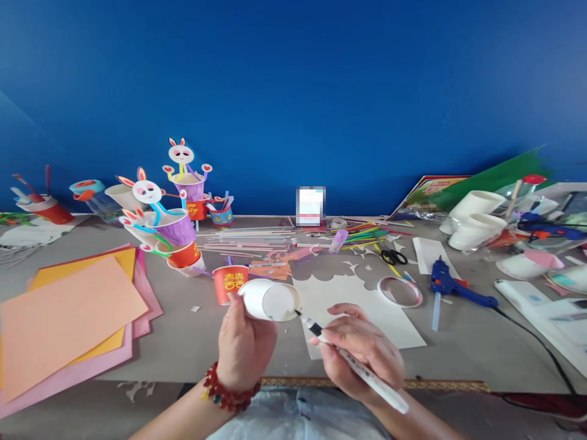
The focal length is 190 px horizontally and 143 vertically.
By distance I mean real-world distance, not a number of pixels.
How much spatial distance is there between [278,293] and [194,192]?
0.369 m

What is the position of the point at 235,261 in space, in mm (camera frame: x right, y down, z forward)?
(-147, 138, 473)

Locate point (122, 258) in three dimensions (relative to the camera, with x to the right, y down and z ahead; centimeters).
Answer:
(-43.9, 13.2, 45.6)

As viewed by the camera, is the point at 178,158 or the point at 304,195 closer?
the point at 178,158

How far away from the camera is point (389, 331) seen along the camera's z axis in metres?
0.380

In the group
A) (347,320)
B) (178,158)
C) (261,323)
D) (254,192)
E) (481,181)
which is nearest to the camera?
(347,320)

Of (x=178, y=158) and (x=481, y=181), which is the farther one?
(x=481, y=181)

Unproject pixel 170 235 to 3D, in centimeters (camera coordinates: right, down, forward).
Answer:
(-21.8, 3.7, 32.1)

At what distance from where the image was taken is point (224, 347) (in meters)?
0.228

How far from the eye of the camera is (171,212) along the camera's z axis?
1.095 feet

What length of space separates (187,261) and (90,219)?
0.489 m

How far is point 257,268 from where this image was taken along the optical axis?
46.0cm

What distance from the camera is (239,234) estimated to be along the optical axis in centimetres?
55.2

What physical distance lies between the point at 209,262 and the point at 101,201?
0.378 metres

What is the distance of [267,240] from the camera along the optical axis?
54.0 cm

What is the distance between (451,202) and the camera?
609 mm

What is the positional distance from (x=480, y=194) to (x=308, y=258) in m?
0.487

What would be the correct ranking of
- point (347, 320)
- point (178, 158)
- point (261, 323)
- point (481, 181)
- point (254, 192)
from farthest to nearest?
point (254, 192), point (481, 181), point (178, 158), point (261, 323), point (347, 320)

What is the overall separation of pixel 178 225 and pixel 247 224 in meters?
0.279

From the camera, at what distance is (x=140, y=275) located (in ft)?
1.397

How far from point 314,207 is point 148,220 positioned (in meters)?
0.389

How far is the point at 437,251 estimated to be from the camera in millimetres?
541

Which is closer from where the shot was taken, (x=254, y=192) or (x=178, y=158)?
(x=178, y=158)
